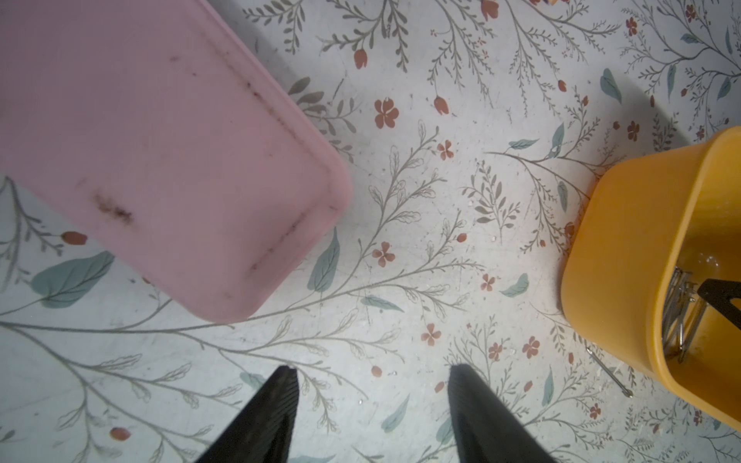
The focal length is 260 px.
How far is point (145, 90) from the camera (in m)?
0.094
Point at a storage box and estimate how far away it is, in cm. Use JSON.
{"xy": [625, 260], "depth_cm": 16.5}
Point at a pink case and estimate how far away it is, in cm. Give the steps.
Pixel: (159, 140)
Endpoints: (80, 229), (229, 29)
Span in the image = √((229 - 80)² + (229 - 29)²) = 249 px
Physical span ≈ 8.8 cm
Depth = focal length × physical span / span in the image = 260 × 8.8 / 249 = 9.2 cm
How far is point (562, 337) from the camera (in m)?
0.214
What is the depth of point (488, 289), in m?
0.187
